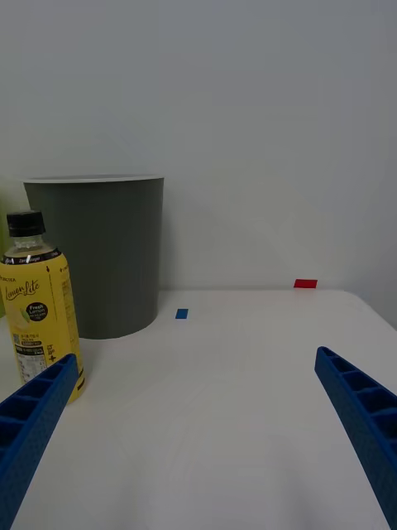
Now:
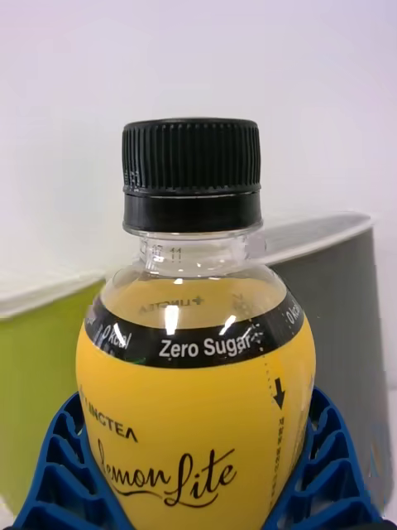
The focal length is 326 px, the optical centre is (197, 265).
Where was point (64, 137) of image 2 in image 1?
out of view
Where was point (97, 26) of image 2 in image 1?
out of view
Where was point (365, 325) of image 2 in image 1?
[139, 223]
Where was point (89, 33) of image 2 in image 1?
out of view
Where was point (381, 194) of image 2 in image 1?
[189, 165]
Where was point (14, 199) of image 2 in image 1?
out of view
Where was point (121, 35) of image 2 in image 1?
out of view
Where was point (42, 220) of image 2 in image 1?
out of view
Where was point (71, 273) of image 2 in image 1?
out of view
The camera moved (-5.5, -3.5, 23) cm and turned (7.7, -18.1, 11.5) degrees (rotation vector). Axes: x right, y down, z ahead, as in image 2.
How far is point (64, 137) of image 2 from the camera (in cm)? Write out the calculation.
Same point in image 1: out of view, so can't triangulate
Depth by eye ≈ 40.5 cm
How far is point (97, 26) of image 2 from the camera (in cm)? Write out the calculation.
Same point in image 1: out of view, so can't triangulate
Depth by eye ≈ 36.4 cm
